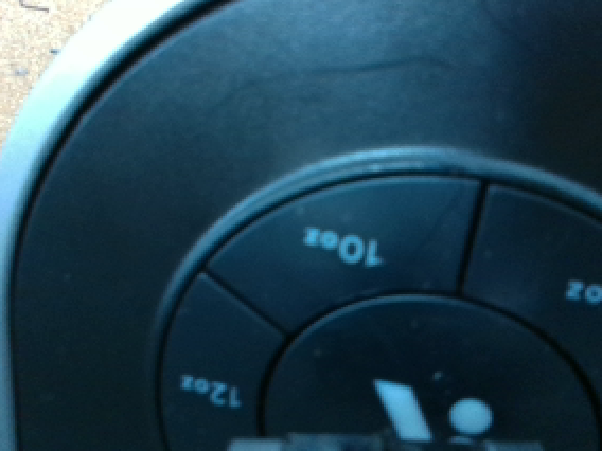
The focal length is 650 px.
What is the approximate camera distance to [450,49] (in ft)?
0.20

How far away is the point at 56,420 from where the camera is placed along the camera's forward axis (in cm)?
9.0

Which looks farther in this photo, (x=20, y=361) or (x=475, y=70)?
(x=20, y=361)

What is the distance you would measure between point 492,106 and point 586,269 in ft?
0.06

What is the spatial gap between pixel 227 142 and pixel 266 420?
0.04m

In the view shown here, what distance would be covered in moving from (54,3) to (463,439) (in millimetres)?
395

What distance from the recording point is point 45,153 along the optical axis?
2.93 inches

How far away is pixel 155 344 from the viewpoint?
81mm

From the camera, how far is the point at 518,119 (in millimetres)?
62

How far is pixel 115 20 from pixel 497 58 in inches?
1.50

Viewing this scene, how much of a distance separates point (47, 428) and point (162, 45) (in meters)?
0.06

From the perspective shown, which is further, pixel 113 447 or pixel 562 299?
pixel 113 447

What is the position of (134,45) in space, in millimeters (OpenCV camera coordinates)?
(-17, -19, 67)

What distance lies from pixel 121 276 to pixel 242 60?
30 millimetres

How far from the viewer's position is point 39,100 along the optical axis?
72 millimetres

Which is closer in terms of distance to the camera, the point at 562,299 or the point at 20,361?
the point at 562,299

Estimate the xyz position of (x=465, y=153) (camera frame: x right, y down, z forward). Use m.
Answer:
(0.016, -0.007, 0.064)

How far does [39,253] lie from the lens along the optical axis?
8.0cm

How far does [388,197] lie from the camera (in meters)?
0.07

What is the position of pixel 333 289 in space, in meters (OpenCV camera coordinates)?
(0.004, 0.007, 0.072)

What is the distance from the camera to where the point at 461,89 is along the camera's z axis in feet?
0.20
